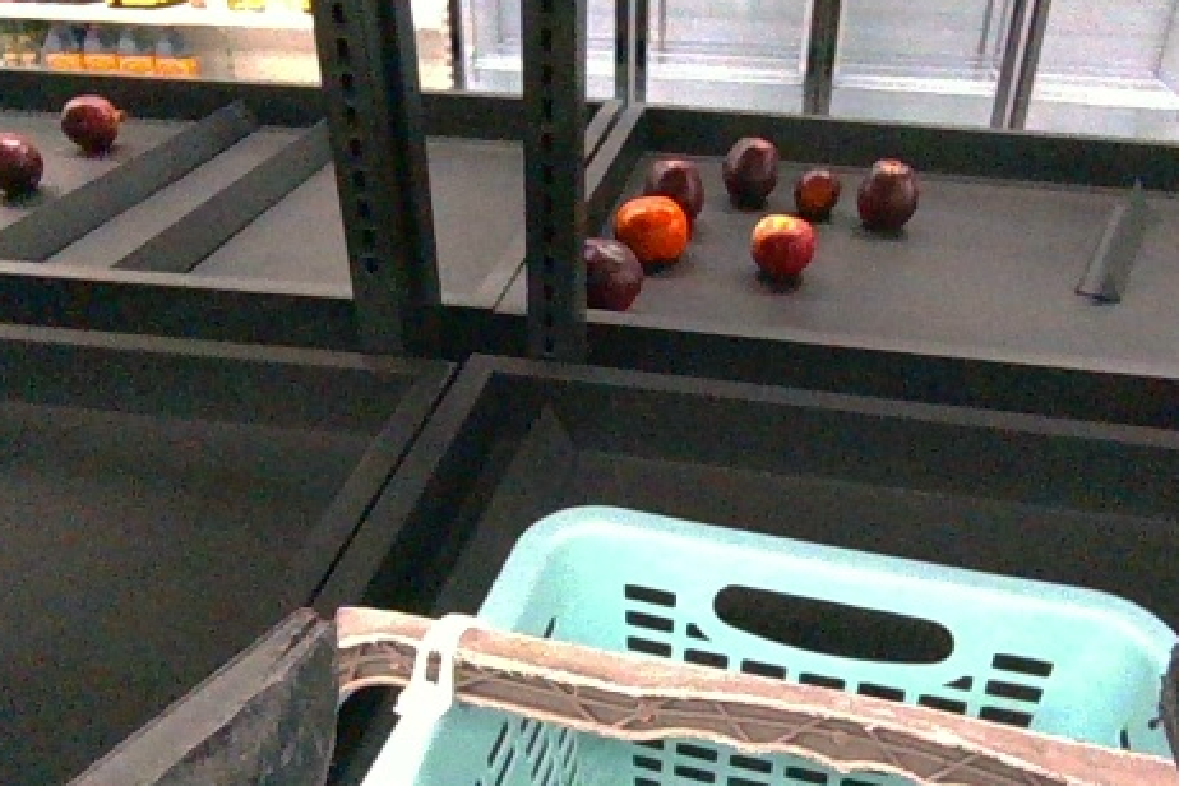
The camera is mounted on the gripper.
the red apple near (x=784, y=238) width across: 0.3 ft
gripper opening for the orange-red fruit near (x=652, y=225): 0.3 ft
